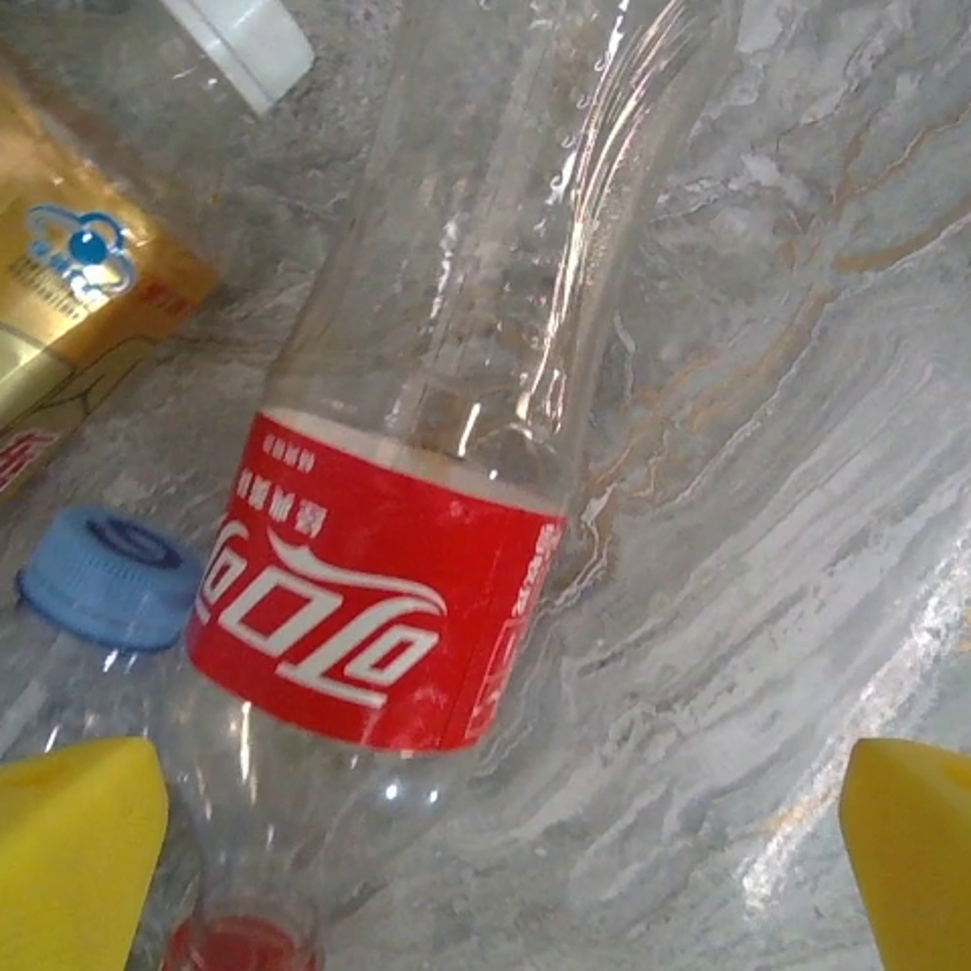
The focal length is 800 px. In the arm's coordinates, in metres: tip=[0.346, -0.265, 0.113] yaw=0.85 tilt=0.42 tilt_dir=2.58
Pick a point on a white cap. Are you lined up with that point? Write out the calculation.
White cap: pixel (251, 39)
Where the gripper would land: (522, 668)
Offset right in the picture ≈ -0.047 m
Offset up in the picture ≈ 0.114 m
Picture right, in the arm's axes = (cos(yaw), sin(yaw)) = (cos(0.85), sin(0.85)) = (0.660, 0.751)
Picture up, in the arm's axes = (-sin(yaw), cos(yaw)) = (-0.751, 0.660)
Move = offset right × picture right + offset up × picture up = -0.047 × (0.660, 0.751) + 0.114 × (-0.751, 0.660) = (-0.117, 0.040) m
Goal = tip + move = (0.346, -0.265) + (-0.117, 0.040) = (0.229, -0.225) m
Length of the move = √((-0.117)² + 0.040²) = 0.124 m
Lined up (within 0.02 m)? 0.124 ≥ 0.02, so no
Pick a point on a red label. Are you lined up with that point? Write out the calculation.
Red label: pixel (369, 591)
Where the gripper would land: (522, 668)
Offset right in the picture ≈ -0.022 m
Offset up in the picture ≈ 0.018 m
Picture right, in the arm's axes = (cos(yaw), sin(yaw)) = (cos(0.85), sin(0.85)) = (0.660, 0.751)
Picture up, in the arm's axes = (-sin(yaw), cos(yaw)) = (-0.751, 0.660)
Move = offset right × picture right + offset up × picture up = -0.022 × (0.660, 0.751) + 0.018 × (-0.751, 0.660) = (-0.028, -0.005) m
Goal = tip + move = (0.346, -0.265) + (-0.028, -0.005) = (0.318, -0.270) m
Length of the move = √((-0.028)² + (-0.005)²) = 0.028 m
Lined up (within 0.02 m)? 0.028 ≥ 0.02, so no
